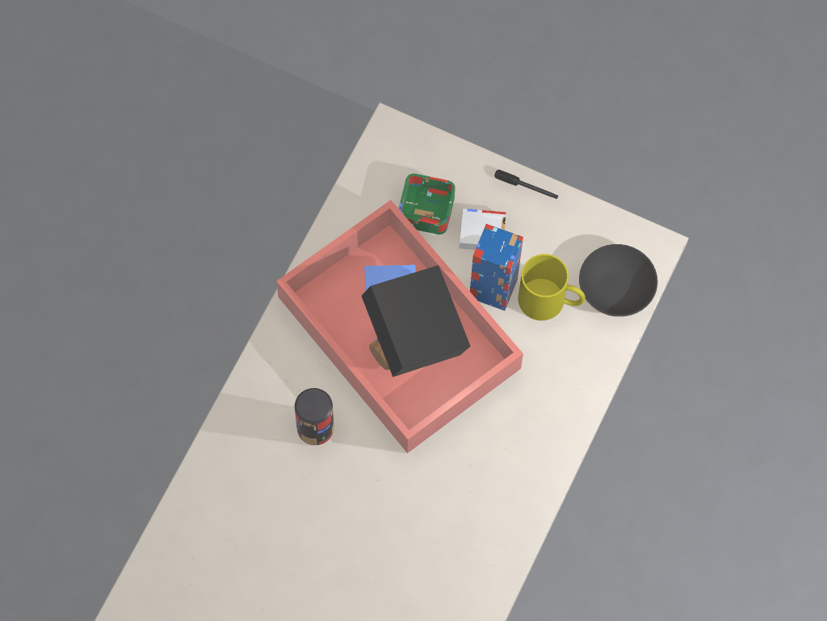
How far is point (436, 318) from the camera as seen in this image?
4017 mm

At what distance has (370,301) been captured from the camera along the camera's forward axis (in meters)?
4.02

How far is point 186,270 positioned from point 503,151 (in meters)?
0.74

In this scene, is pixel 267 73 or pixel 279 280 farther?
pixel 267 73

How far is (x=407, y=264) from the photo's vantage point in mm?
4180

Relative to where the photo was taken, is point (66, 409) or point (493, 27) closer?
point (66, 409)

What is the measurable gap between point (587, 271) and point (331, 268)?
46.7 cm

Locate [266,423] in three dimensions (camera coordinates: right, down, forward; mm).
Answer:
(-261, 200, 4064)

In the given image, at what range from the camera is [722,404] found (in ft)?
15.81

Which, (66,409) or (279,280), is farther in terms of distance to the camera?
(66,409)

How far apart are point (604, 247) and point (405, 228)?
364mm

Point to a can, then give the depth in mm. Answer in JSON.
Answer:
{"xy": [314, 416], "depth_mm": 3940}

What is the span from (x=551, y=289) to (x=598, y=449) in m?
0.71

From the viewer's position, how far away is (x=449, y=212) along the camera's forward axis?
417.9cm

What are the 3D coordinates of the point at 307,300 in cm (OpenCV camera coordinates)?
(-19.3, -1.8, 415.1)

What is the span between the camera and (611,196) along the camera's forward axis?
196.90 inches

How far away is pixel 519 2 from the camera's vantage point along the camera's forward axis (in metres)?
5.18

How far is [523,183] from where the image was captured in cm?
423.4
